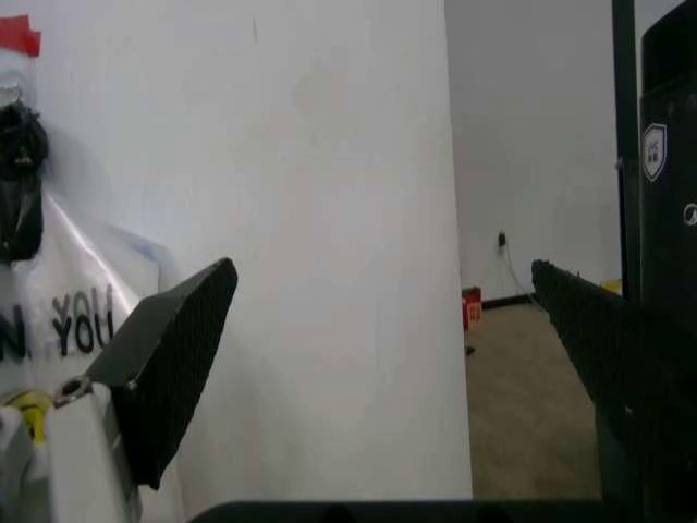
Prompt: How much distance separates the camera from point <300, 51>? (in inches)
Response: The camera is 17.0 in from point <300, 51>.

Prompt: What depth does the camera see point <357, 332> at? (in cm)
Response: It's roughly 45.1 cm from the lens.

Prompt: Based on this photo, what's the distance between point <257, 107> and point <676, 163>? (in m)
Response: The distance is about 0.434 m.

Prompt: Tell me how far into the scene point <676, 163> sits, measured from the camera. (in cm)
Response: 33.0 cm.

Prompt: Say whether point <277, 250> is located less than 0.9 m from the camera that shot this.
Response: yes

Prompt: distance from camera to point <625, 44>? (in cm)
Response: I'd estimate 82.6 cm.

